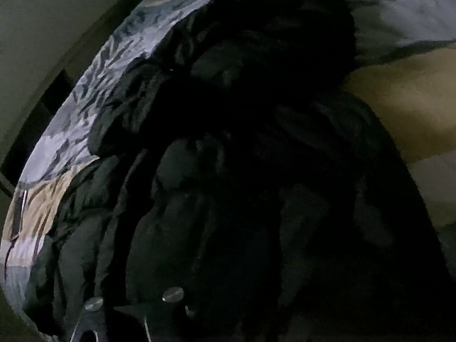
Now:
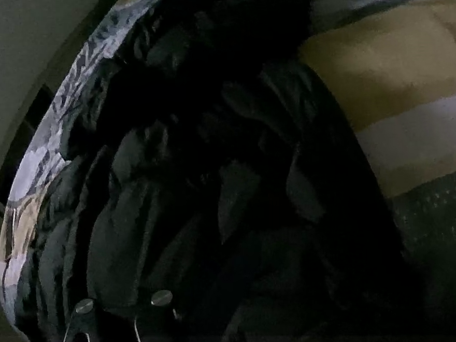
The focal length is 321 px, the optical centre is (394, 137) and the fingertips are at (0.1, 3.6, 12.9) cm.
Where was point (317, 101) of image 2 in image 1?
[378, 137]
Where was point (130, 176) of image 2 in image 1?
[180, 186]
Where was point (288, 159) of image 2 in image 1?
[351, 189]
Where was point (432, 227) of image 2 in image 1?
out of view
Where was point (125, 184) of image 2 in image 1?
[174, 193]
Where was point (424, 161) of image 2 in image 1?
out of view
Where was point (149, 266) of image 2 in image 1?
[205, 276]
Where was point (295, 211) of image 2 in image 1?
[362, 237]
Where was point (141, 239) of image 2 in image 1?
[195, 250]
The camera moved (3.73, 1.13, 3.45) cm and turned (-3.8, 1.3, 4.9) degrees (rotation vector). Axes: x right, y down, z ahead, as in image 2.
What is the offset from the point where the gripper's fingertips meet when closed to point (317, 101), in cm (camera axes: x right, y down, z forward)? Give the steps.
Same point in image 1: (378, 137)
Lens distortion: small
With the camera's turn undone = (378, 137) rotated by (3.8, -1.3, -4.9) degrees = (370, 117)
Parallax in x = 370 − 317 = 53 px
Pixels from centre = 370 − 394 = -24 px
Depth = (focal length × move right − pixels from centre × move ahead) / parallax = (321 × 3.73 − (-24) × 3.45) / 53 = (1197.33 − (-82.8)) / 53 = 1280.13 / 53 = 24.2 cm
Right of the camera = (x − centre x) × depth / focal length = (317 − 394) × 24.2 / 321 = -5.8 cm
Down from the camera = (y − centre y) × depth / focal length = (101 − 137) × 24.2 / 321 = -2.7 cm
From the fingertips = (right, down, depth) − fingertips = (-5.8, -2.7, 24.2) − (0.1, 3.6, 12.9) = (-5.9, -6.3, 11.3) cm
Between the fingers? no
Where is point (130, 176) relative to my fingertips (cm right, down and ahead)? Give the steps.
Same point in image 1: (180, 186)
Lens distortion: too large to triangulate
Depth by eye ≈ 22.4 cm
Right of the camera ≈ -24.8 cm
Down from the camera ≈ 3.7 cm
From the fingertips = (right, down, depth) − fingertips = (-24.8, 3.7, 22.4) − (0.1, 3.6, 12.9) = (-24.9, 0.1, 9.5) cm
Between the fingers? no
